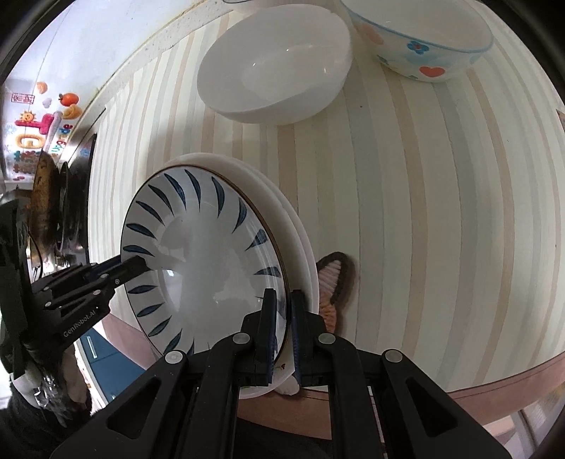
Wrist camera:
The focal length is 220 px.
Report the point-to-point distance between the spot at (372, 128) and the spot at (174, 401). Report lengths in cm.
Around 18.5 cm.

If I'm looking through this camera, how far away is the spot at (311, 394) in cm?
Around 16.2 cm.

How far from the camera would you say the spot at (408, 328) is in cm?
Around 13.2 cm.

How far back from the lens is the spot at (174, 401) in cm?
Around 4.6 cm.

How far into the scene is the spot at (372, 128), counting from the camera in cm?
Around 13.4 cm.

